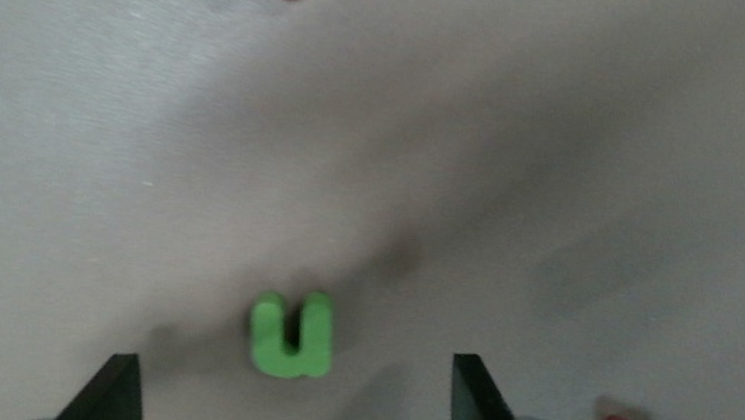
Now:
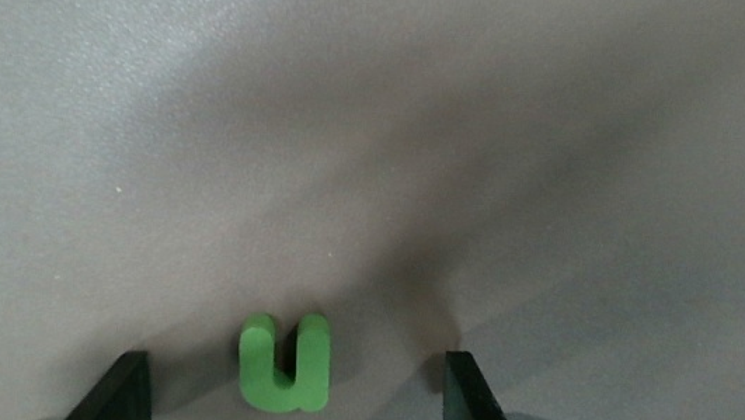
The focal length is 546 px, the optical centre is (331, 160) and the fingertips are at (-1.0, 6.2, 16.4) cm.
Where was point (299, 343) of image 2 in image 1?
[304, 317]
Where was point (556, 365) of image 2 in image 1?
[526, 337]
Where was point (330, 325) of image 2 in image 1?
[331, 301]
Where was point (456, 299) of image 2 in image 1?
[442, 280]
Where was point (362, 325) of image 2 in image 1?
[360, 301]
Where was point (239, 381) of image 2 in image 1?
[250, 350]
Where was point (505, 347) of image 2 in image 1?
[483, 322]
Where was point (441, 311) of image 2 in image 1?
[430, 289]
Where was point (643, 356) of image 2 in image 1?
[603, 329]
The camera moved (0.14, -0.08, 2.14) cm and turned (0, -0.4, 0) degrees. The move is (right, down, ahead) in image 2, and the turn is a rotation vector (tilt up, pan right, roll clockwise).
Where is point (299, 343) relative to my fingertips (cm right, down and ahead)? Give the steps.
In image 1: (304, 317)
Lens distortion: small
With the camera's turn undone = (304, 317) rotated by (0, 0.4, 0) degrees = (308, 317)
Parallax in y = 317 - 343 = -26 px
Pixels from centre = 317 - 160 = 157 px
Depth = (focal length · move down - pixels from centre · move ahead) / parallax = (546 · (-0.08) - 157 · 2.14) / (-26) = (-43.68 - 335.98) / (-26) = -379.66 / (-26) = 14.6 cm
Right of the camera = (x - centre x) · depth / focal length = (299 - 331) · 14.6 / 546 = -0.9 cm
Down from the camera = (y - centre y) · depth / focal length = (343 - 160) · 14.6 / 546 = 4.9 cm
Offset = (right, down, depth) - fingertips = (-0.9, 4.9, 14.6) - (-1.0, 6.2, 16.4) = (0.1, -1.3, -1.8) cm
Would closing now pinch that exact spot? maybe
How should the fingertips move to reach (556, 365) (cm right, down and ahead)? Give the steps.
In image 1: (526, 337)
Lens distortion: small
With the camera's turn undone = (526, 337) rotated by (0, 0.4, 0) degrees = (530, 337)
Parallax in y = 337 - 365 = -28 px
Pixels from centre = 337 - 160 = 177 px
Depth = (focal length · move down - pixels from centre · move ahead) / parallax = (546 · (-0.08) - 177 · 2.14) / (-28) = (-43.68 - 378.78) / (-28) = -422.46 / (-28) = 15.1 cm
Right of the camera = (x - centre x) · depth / focal length = (556 - 331) · 15.1 / 546 = 6.2 cm
Down from the camera = (y - centre y) · depth / focal length = (365 - 160) · 15.1 / 546 = 5.7 cm
Offset = (right, down, depth) - fingertips = (6.2, 5.7, 15.1) - (-1.0, 6.2, 16.4) = (7.2, -0.5, -1.3) cm
Would closing now pinch that exact spot? no
